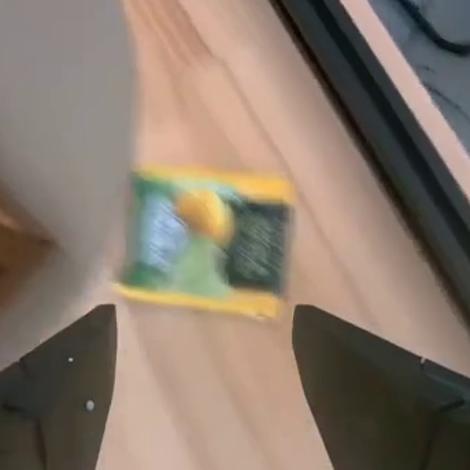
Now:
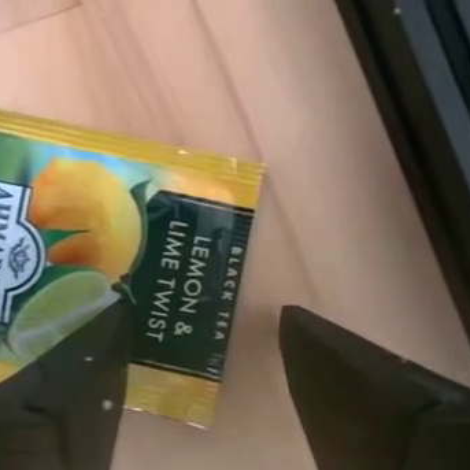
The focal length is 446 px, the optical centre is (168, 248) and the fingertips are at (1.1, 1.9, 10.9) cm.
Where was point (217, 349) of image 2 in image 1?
[277, 281]
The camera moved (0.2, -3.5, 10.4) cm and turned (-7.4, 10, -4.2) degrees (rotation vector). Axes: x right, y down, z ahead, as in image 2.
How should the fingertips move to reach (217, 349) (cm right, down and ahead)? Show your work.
Match in image 1: (277, 281)
Lens distortion: small
Corrected for the turn = (277, 281) rotated by (7.4, -10, 4.2) degrees = (196, 228)
Parallax in y = 228 - 349 = -121 px
Pixels from centre = 228 - 248 = -20 px
Depth = (focal length * move down - pixels from centre * move ahead) / parallax = (446 * (-3.5) - (-20) * 10.4) / (-121) = (-1561 - (-208)) / (-121) = -1353 / (-121) = 11.2 cm
Right of the camera = (x - centre x) * depth / focal length = (217 - 168) * 11.2 / 446 = 1.2 cm
Down from the camera = (y - centre y) * depth / focal length = (349 - 248) * 11.2 / 446 = 2.5 cm
From the fingertips = (right, down, depth) - fingertips = (1.2, 2.5, 11.2) - (1.1, 1.9, 10.9) = (0.1, 0.6, 0.3) cm
If I closed now, would that point be between the fingertips? yes
